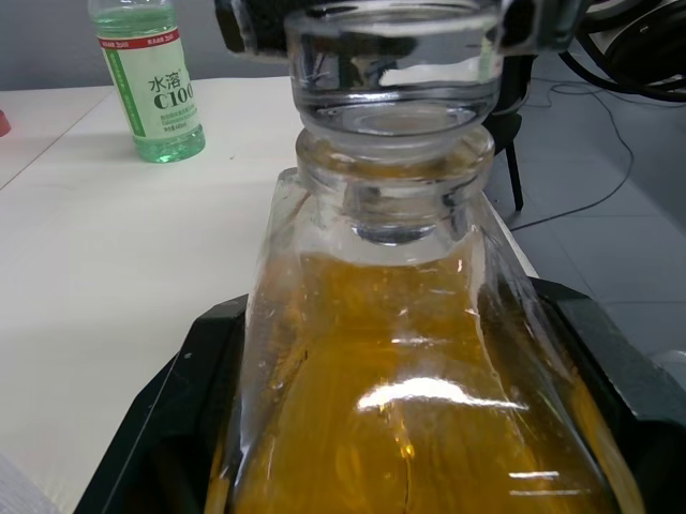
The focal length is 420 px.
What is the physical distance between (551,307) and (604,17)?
0.26 meters

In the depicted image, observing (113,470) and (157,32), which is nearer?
(113,470)

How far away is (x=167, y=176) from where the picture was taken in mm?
349

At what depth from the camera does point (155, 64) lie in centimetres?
32.7

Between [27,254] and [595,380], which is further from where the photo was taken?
[27,254]

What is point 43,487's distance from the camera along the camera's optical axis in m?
0.16

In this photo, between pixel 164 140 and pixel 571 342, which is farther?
pixel 164 140

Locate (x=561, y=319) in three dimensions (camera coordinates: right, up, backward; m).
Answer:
(0.037, -0.011, -0.071)

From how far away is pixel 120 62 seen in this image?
0.32 m

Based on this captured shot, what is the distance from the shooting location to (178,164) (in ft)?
1.20

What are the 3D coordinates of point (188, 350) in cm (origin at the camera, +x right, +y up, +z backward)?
(-2.5, -1.5, -6.8)

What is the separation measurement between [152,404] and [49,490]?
14.4 centimetres

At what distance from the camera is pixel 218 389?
0.06 meters

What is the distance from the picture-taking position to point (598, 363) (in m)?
0.06

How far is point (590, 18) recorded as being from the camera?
25.0cm

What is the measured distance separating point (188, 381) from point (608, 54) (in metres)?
0.31

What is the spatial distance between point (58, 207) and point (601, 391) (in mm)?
361

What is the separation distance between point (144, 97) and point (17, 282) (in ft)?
0.56

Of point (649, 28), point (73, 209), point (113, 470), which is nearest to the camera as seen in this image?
point (113, 470)

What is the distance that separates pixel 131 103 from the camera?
0.34 m

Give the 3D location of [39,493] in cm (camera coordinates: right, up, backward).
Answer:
(-11.5, -9.0, -15.8)

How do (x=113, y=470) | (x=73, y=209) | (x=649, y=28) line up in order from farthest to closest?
(x=73, y=209)
(x=649, y=28)
(x=113, y=470)

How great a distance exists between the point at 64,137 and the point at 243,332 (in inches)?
17.71
